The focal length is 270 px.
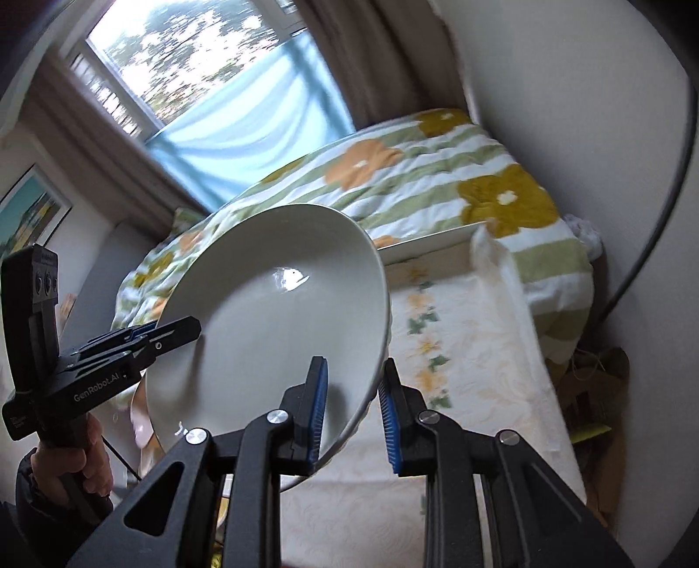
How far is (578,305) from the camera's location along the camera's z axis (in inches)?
14.79

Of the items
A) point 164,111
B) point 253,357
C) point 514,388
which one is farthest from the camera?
point 164,111

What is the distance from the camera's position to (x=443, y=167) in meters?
0.689

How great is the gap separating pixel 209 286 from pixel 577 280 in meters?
0.568

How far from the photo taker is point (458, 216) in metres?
0.567

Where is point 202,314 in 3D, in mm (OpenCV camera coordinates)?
(-116, 13, 187)

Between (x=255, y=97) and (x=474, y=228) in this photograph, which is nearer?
(x=474, y=228)

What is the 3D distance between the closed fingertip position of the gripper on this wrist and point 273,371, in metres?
0.049

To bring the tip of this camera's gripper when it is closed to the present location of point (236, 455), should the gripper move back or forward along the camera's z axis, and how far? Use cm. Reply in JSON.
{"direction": "back", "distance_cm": 6.8}

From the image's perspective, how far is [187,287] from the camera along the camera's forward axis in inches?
7.32

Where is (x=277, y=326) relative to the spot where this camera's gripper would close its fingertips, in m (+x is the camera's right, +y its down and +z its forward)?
(-0.046, -0.019, 0.029)

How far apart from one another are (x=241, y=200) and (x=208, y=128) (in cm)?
57.1

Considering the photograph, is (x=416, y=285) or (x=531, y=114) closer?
(x=416, y=285)

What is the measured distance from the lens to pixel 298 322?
15.3 cm

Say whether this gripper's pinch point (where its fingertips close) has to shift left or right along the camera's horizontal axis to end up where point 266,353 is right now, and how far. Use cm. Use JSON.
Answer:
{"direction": "left", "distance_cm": 5.1}

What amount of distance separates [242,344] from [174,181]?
165.2cm

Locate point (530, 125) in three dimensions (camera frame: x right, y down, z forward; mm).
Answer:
(539, -518, 538)

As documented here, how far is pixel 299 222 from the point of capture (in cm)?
16.6

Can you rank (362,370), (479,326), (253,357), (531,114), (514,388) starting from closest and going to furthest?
(362,370) < (253,357) < (514,388) < (479,326) < (531,114)

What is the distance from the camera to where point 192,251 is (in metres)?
1.110

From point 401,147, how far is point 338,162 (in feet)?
0.794

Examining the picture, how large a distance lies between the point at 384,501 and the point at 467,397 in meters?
0.130

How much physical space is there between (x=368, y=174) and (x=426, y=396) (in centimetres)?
75.8

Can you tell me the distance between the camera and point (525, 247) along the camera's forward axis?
0.443 m

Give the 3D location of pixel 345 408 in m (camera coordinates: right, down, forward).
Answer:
(-0.002, 0.050, 0.114)

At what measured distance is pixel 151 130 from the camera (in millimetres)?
1005

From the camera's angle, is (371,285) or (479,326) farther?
(479,326)
